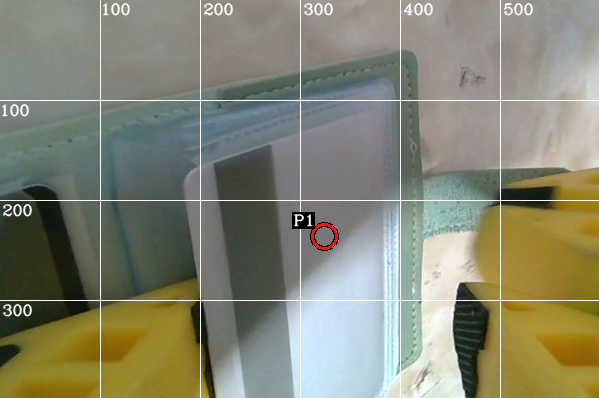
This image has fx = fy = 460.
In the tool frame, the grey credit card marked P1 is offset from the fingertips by 0.2 in to the left, 0.3 in up and 0.5 in forward.
